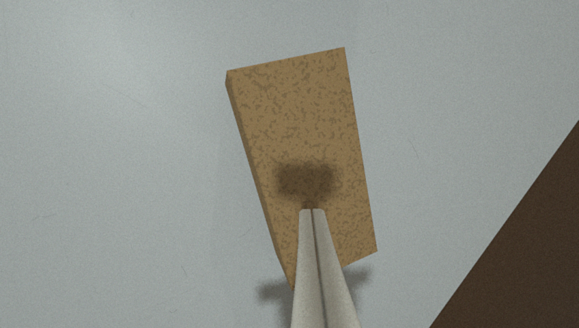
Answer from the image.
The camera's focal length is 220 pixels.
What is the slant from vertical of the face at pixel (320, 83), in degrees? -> approximately 90 deg
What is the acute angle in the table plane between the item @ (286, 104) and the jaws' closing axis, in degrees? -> approximately 78 deg
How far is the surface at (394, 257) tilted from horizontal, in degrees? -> approximately 0 deg
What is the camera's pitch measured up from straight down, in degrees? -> approximately 20 deg
